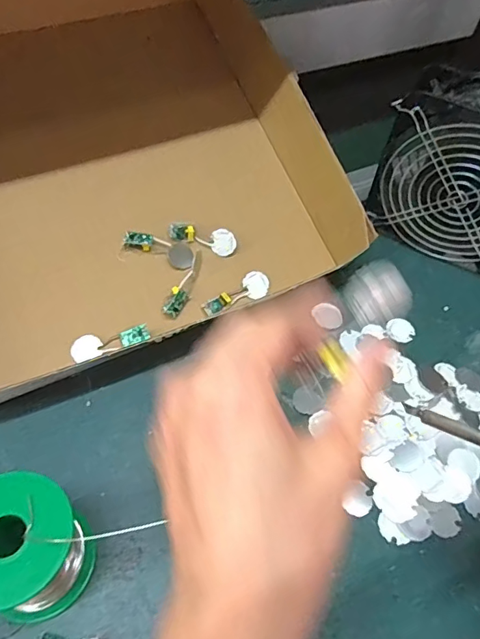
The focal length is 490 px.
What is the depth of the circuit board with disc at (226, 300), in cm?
43.8
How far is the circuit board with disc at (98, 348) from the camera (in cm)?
40.3
